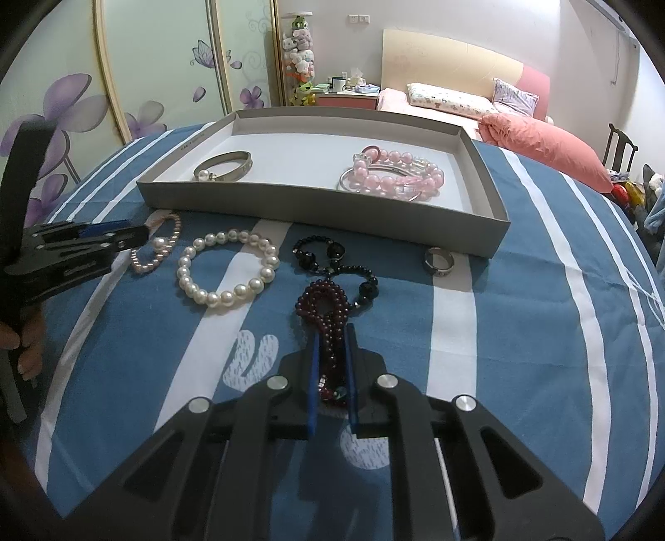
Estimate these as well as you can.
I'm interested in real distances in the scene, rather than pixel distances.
The distance of pixel (512, 210) from pixel (349, 74) is about 84.1 in.
The distance between the lens and pixel (142, 251) is 6.9 in.
From pixel (230, 298) to pixel (142, 251) it is 4.6 in.
The estimated depth of pixel (207, 70) from the camera is 38.9 in.
Measured from the camera, pixel (351, 78) is 63.2 in away.
Comparing pixel (349, 74) with pixel (230, 298), the object at greater depth is pixel (349, 74).
In the comparison between pixel (469, 112) and pixel (512, 210), the closer to the camera is pixel (512, 210).
